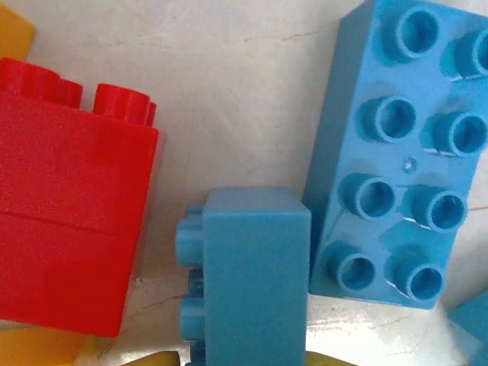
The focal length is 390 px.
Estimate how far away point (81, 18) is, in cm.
8.6
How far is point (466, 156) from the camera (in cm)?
7.9
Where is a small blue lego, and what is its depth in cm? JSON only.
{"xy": [418, 69], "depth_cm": 7.8}
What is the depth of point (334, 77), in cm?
9.1
